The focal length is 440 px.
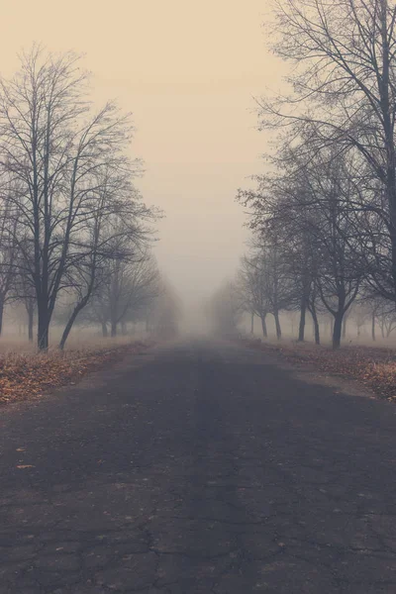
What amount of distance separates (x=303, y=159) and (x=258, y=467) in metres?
12.2

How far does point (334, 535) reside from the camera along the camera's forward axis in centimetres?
335

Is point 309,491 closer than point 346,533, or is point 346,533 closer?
point 346,533

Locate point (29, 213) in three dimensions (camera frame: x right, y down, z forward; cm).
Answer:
(-688, -341, 1797)

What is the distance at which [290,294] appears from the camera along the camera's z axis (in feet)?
100

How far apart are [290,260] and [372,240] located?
5.94m

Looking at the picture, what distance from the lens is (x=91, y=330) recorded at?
64.3m

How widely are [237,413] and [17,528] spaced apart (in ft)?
15.8

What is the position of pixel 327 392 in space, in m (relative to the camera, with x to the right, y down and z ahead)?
(2.98, 2.20, 10.16)

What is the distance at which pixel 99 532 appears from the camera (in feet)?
11.1

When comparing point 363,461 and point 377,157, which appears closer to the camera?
point 363,461

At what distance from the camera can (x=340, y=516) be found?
370 centimetres

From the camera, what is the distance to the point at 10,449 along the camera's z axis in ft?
18.3

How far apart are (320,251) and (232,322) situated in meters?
51.4

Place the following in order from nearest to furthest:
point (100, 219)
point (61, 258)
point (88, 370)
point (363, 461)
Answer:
point (363, 461) → point (88, 370) → point (61, 258) → point (100, 219)

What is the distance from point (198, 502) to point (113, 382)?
793cm

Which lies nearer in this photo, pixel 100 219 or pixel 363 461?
pixel 363 461

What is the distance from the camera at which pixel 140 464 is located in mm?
4988

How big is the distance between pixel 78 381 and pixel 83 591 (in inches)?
370

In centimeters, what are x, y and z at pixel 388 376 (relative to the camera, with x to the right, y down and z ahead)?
(489, 204, 1130)

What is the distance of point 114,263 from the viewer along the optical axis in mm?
30797

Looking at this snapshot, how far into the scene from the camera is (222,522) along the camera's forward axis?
140 inches

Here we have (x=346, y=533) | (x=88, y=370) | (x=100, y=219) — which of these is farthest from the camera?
(x=100, y=219)
